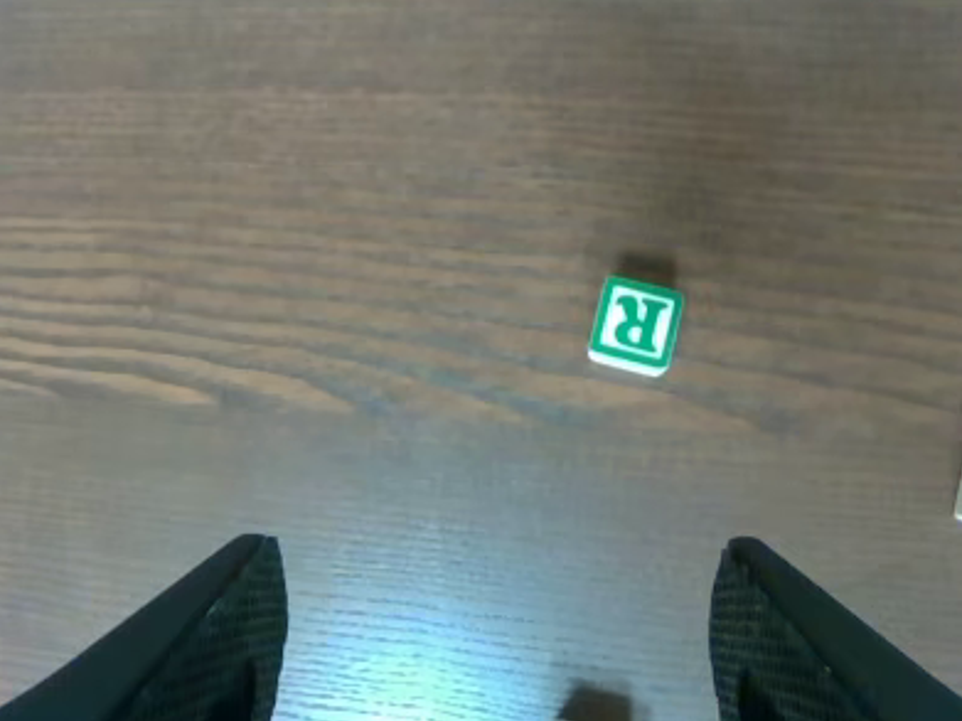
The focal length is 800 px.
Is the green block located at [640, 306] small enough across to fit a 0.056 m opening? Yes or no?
yes

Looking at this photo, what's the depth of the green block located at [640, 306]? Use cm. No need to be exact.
29 cm from the camera.

